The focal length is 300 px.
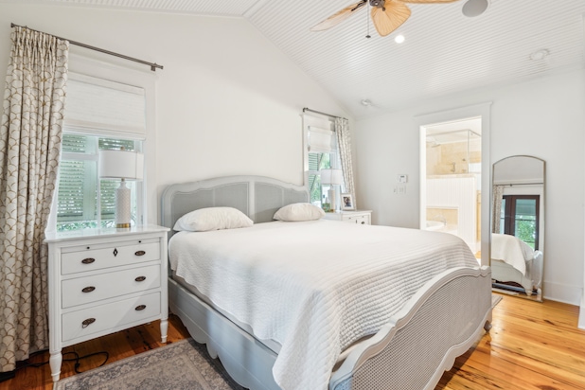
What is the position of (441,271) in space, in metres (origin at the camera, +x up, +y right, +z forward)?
(-0.47, 0.92, 1.82)

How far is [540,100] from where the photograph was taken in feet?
10.2

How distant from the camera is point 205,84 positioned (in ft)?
10.5

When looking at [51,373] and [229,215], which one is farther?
[229,215]

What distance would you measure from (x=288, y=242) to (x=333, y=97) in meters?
3.14

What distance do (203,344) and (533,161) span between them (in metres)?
3.66

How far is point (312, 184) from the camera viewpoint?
4.35 metres

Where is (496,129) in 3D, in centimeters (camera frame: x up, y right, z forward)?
(76, 235, 341)

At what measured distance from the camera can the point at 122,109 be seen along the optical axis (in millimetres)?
2606

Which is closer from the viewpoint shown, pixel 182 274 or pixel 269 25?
pixel 182 274

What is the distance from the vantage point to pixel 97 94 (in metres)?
2.47

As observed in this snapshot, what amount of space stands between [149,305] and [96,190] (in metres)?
1.13

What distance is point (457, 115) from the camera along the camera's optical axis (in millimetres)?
3717

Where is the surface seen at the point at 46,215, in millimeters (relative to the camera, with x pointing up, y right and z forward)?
(-141, -1701, 2085)

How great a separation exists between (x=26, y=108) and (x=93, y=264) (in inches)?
45.4

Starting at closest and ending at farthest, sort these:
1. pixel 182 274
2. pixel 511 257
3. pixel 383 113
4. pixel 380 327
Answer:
pixel 380 327 → pixel 182 274 → pixel 511 257 → pixel 383 113

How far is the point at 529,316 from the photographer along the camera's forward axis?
2.67 metres

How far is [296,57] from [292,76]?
236mm

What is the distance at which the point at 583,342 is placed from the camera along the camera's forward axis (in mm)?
2201

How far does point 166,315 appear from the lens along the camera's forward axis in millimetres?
2237

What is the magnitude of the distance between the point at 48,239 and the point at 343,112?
3999 mm

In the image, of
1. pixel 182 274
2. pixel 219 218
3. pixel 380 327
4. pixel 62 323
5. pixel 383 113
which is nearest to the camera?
pixel 380 327

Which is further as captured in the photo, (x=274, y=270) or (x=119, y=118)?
(x=119, y=118)
